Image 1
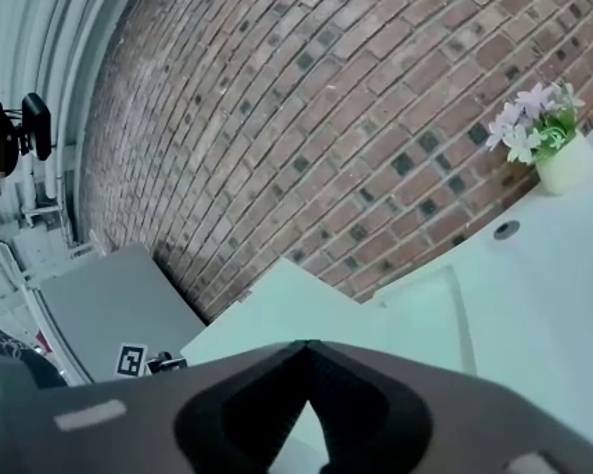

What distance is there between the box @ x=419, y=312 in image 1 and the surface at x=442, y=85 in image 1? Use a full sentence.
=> The actual distance between the box @ x=419, y=312 in image 1 and the surface at x=442, y=85 in image 1 is close to 0.489 meters.
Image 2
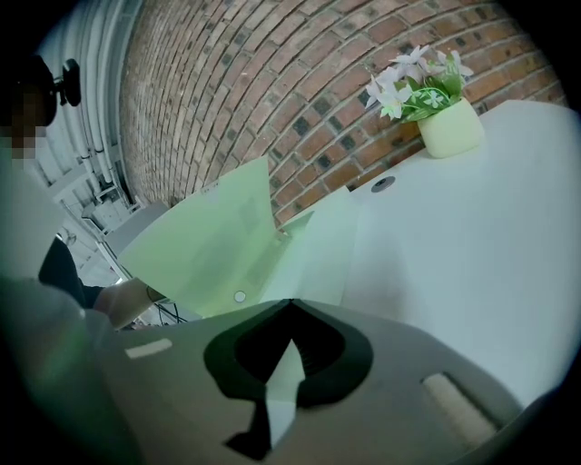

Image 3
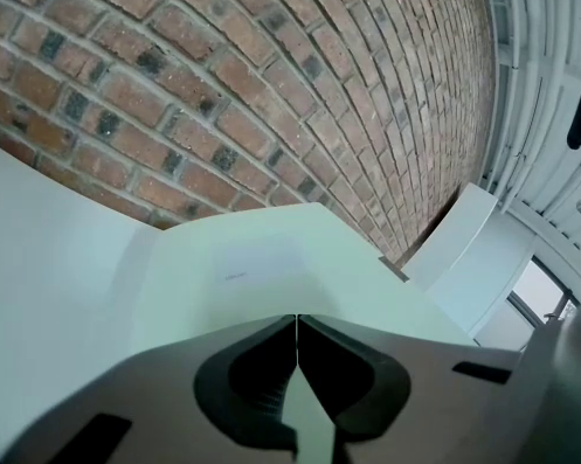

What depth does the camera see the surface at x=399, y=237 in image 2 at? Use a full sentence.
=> The depth of the surface at x=399, y=237 in image 2 is 0.144 meters.
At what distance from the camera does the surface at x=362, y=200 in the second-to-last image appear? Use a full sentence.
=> Looking through the camera, the surface at x=362, y=200 in the second-to-last image is about 0.283 meters away.
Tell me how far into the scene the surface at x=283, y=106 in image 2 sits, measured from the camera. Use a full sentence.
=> The distance between the lens and the surface at x=283, y=106 in image 2 is 0.302 meters.
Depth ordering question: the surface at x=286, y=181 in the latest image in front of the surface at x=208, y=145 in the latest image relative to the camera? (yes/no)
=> No
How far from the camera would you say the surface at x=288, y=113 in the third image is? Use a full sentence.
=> The distance between the lens and the surface at x=288, y=113 in the third image is 0.288 meters.
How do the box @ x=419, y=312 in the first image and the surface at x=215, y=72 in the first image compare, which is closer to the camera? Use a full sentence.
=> Of the box @ x=419, y=312 in the first image and the surface at x=215, y=72 in the first image, the camera is closer to the box @ x=419, y=312 in the first image.
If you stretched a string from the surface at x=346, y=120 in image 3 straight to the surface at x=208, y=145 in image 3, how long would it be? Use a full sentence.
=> The segment joining the surface at x=346, y=120 in image 3 and the surface at x=208, y=145 in image 3 has a length of 0.297 meters.
